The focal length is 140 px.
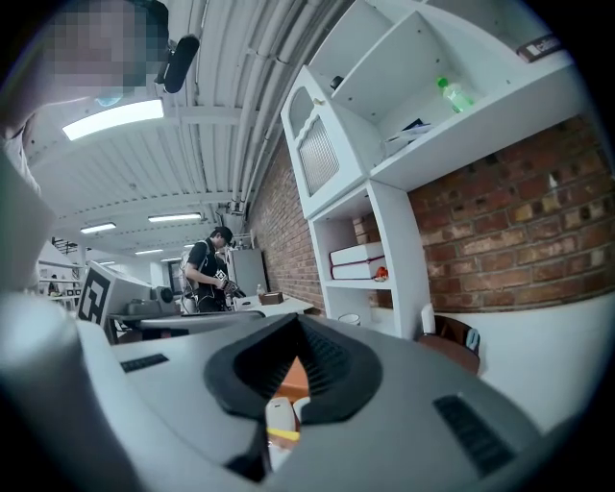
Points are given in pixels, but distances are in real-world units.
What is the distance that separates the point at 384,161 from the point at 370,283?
29.2cm

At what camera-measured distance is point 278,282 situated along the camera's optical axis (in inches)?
80.30

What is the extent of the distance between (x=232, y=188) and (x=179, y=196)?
1.158 metres

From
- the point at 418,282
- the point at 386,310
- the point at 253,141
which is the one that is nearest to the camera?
the point at 418,282

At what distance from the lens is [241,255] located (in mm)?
2368

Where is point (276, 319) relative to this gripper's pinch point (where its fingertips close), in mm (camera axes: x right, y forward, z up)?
(-9, -6, -2)

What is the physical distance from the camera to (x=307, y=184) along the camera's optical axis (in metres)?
0.529

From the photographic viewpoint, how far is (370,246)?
39.8cm

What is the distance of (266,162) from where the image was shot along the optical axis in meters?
1.917

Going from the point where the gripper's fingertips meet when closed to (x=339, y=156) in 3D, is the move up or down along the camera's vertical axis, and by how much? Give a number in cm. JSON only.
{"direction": "up", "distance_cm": 29.3}

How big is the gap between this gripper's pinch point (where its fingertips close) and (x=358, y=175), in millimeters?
331

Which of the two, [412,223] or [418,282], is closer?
[418,282]

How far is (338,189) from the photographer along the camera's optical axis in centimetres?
37.6

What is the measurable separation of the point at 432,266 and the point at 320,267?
0.424 m

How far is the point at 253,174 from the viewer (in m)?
1.997

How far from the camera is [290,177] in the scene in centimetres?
134.1

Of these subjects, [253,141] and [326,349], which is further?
[253,141]

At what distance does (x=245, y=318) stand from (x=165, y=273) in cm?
464.7

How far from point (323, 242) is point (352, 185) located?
0.250 m

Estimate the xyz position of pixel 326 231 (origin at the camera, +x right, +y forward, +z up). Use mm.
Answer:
(108, 558, 54)

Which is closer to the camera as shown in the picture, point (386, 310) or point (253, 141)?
point (386, 310)

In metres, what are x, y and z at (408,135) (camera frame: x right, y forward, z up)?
(0.217, 0.204, 0.214)

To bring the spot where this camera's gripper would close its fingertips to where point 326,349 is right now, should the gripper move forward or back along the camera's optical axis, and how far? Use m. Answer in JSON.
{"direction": "back", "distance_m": 0.032}

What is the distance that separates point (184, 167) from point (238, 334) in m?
2.862

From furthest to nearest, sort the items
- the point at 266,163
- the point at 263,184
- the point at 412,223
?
the point at 263,184
the point at 266,163
the point at 412,223

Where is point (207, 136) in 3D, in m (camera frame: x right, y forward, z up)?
(-1.227, 1.495, 1.455)

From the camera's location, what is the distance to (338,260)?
0.496m
